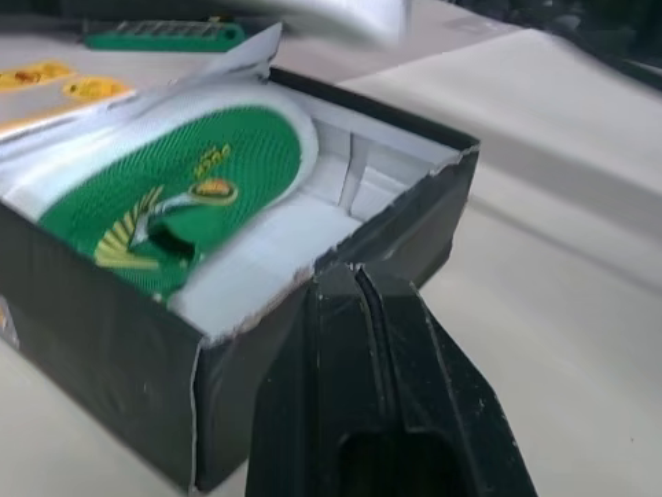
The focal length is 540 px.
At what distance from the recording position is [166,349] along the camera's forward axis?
139 mm

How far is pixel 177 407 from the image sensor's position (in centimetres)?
14.7

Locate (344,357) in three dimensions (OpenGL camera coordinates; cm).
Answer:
(0.2, -1.4, -6.7)

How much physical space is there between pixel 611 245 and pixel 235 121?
8.68 inches

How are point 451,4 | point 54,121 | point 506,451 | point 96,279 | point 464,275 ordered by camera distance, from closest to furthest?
point 506,451 < point 96,279 < point 54,121 < point 464,275 < point 451,4

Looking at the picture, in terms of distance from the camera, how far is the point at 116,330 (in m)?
0.149

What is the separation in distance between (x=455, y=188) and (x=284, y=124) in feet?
0.288

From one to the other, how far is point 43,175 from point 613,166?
14.68 inches

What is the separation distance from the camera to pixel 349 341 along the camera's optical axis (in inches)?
2.74

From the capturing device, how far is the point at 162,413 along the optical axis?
0.153m

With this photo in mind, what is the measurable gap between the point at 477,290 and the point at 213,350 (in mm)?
165

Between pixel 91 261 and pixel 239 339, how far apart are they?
0.046 meters

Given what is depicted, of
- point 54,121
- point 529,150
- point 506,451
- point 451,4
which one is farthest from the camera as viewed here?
point 451,4

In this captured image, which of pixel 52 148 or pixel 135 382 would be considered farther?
pixel 52 148

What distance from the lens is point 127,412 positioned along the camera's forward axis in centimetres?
16.5

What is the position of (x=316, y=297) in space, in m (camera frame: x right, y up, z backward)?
(-0.002, -0.007, -0.079)

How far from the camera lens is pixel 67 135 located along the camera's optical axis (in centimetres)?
20.5

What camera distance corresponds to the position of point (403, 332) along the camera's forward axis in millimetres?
72

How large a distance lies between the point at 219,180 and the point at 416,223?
92mm

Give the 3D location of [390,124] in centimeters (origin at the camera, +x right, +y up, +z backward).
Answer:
(2.9, 6.1, -26.9)

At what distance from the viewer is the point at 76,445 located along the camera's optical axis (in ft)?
0.567

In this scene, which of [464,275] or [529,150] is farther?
[529,150]

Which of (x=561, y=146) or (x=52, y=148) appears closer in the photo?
(x=52, y=148)
